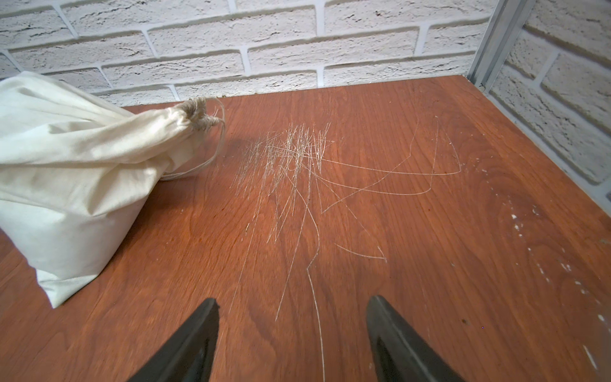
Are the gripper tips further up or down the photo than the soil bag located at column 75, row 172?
The gripper tips are further down in the photo.
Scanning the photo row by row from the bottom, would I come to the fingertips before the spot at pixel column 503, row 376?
No.
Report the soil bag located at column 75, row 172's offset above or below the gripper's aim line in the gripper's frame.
The gripper should go 3.0 cm up.
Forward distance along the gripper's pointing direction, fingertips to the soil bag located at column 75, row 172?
7.4 cm from the fingertips.
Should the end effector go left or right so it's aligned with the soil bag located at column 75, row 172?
Left!
